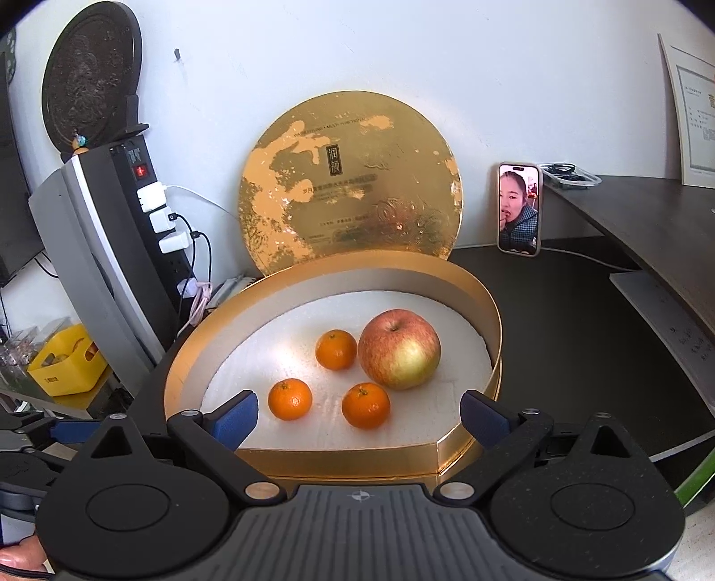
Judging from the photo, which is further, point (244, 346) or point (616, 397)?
point (244, 346)

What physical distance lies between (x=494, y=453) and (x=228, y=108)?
665 millimetres

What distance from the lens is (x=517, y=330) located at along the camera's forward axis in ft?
1.273

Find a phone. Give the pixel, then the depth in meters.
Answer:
[519,209], 0.515 meters

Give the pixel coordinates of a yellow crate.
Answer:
(67,362)

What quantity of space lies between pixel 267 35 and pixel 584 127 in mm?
605

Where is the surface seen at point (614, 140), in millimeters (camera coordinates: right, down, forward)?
(492, -335, 447)

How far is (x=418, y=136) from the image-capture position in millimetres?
447

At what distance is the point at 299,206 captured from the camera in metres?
0.507

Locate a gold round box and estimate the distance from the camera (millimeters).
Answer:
(349,461), 217 millimeters

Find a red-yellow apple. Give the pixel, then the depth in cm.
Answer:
(399, 349), 30.3 cm

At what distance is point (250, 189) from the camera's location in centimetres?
51.3

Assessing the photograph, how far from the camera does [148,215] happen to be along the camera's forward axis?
1.704 feet

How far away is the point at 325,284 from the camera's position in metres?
0.510

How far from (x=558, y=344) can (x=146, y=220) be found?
2.331 feet

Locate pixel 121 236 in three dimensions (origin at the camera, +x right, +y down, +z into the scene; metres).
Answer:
(-0.460, -0.142, 0.495)

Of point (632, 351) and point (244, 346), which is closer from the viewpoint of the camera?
point (632, 351)

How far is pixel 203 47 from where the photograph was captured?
42.4 centimetres

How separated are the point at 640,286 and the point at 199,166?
0.833 metres

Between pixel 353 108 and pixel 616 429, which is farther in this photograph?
pixel 353 108

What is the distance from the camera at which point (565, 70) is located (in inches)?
15.60
